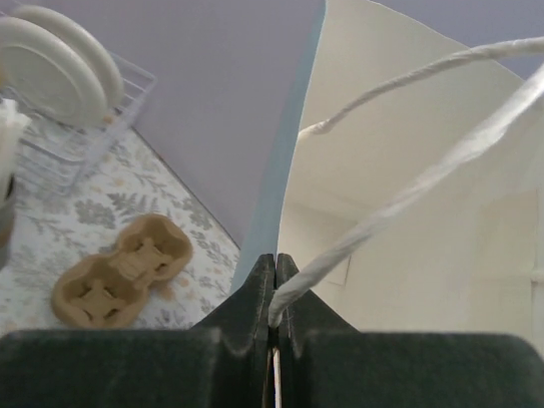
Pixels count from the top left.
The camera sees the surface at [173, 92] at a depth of 764mm.
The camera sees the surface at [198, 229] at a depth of 760mm.
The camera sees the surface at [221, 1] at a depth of 637mm.
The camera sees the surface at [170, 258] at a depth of 653mm.
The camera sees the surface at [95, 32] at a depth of 831mm.
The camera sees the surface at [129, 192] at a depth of 733mm.
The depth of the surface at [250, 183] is 733mm.
